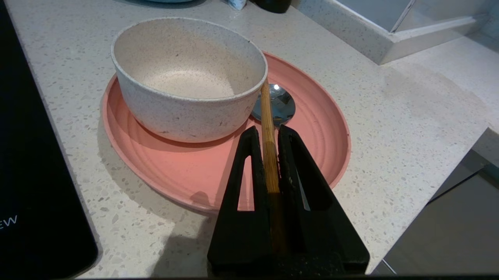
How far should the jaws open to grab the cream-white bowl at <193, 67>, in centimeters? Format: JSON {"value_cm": 10.8}
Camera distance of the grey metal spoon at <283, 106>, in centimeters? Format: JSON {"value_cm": 24.9}
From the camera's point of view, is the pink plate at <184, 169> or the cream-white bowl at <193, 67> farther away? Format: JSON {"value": "cream-white bowl"}
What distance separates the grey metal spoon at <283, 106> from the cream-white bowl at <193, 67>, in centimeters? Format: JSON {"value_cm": 9.5}
